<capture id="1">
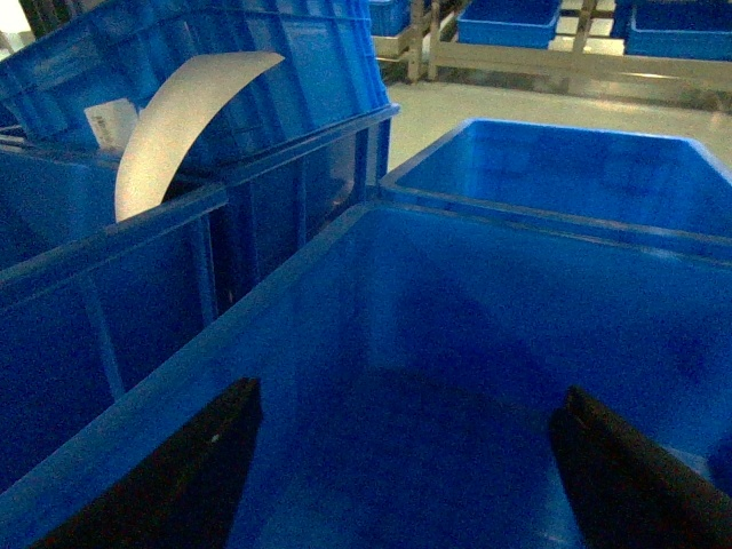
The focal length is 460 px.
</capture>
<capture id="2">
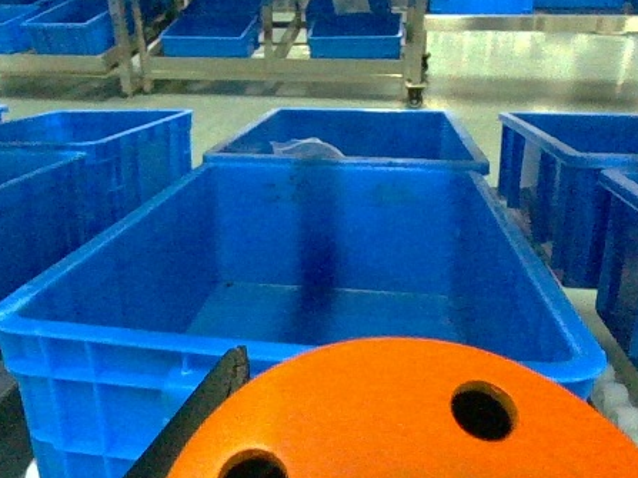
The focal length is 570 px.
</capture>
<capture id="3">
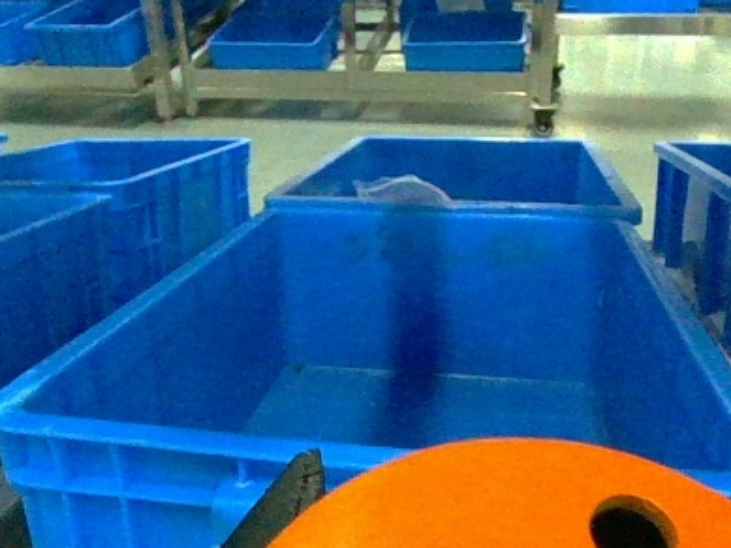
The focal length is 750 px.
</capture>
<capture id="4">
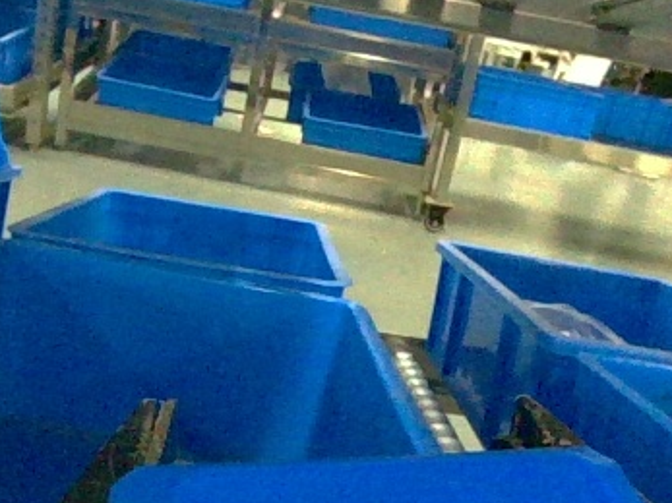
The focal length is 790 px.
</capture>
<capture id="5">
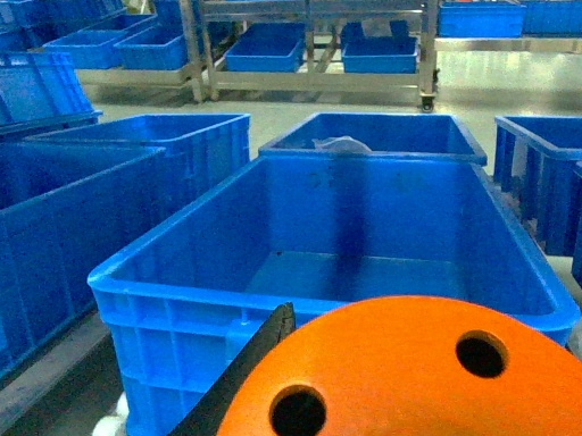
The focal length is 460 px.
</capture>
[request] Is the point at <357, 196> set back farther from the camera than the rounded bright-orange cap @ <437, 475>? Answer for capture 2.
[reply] yes
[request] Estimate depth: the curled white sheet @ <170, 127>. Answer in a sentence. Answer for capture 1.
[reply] The camera depth at the curled white sheet @ <170, 127> is 0.349 m.
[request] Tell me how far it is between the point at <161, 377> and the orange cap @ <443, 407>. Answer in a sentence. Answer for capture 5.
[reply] The distance separating the point at <161, 377> and the orange cap @ <443, 407> is roughly 0.309 m.
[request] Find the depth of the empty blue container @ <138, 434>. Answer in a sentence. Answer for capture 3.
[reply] Seen from the camera, the empty blue container @ <138, 434> lies at a depth of 0.292 m.
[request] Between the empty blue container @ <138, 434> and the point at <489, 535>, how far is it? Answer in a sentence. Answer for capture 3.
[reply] The empty blue container @ <138, 434> lies at a distance from the point at <489, 535> of about 0.245 m.
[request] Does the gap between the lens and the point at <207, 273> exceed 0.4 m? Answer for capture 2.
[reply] yes
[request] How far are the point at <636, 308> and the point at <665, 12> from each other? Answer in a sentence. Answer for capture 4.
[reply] The vector from the point at <636, 308> to the point at <665, 12> has a length of 0.441 m.
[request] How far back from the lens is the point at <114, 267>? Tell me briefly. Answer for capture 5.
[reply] The point at <114, 267> sits 0.342 m from the camera.
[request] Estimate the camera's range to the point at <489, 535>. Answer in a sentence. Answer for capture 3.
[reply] The camera is separated from the point at <489, 535> by 0.072 m.
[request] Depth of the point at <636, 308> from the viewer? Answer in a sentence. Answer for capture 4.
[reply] The camera's distance to the point at <636, 308> comes out to 1.128 m.
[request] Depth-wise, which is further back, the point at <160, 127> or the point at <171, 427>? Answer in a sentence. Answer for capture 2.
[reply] Of the point at <160, 127> and the point at <171, 427>, the one farther from the camera is the point at <160, 127>.
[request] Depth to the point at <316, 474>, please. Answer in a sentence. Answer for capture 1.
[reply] Judging by eye, the point at <316, 474> is 0.329 m from the camera.
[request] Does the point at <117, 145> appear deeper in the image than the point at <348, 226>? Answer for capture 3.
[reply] yes
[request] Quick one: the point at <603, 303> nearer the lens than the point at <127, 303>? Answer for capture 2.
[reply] no
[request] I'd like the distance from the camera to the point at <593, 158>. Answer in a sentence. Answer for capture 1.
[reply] From the lens, the point at <593, 158> is about 0.662 m away.
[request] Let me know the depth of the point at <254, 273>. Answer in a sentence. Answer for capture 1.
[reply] The point at <254, 273> has a depth from the camera of 0.465 m.
